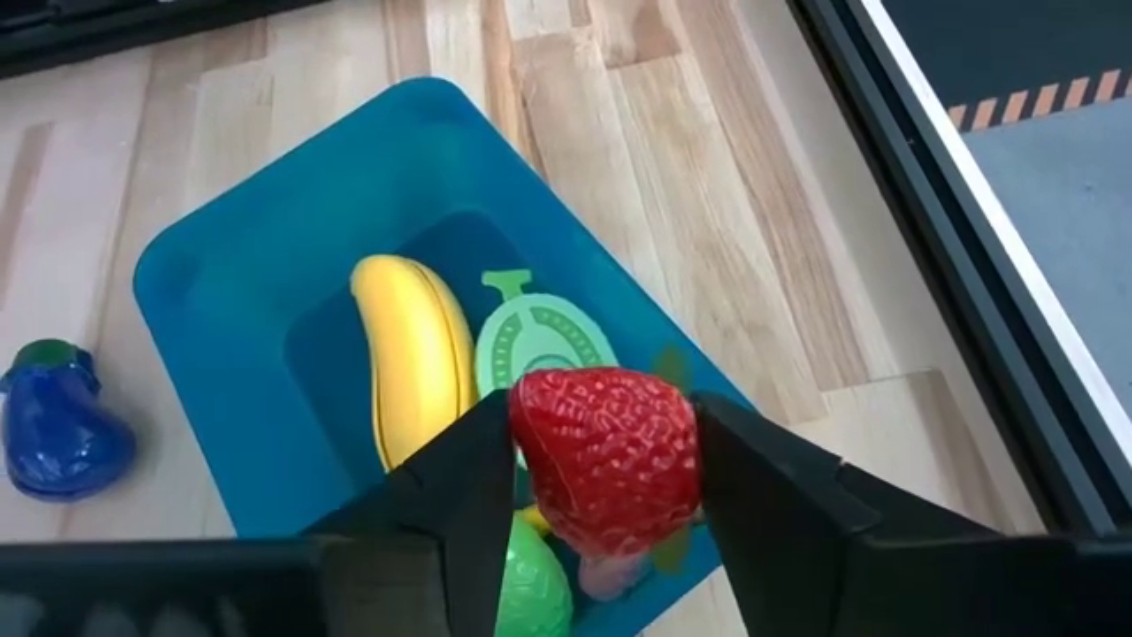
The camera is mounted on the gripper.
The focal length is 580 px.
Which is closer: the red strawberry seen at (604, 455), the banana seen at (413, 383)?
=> The red strawberry.
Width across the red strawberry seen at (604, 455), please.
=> Around 2.8 cm.
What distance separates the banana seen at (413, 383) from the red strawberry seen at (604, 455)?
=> Around 12.2 cm.
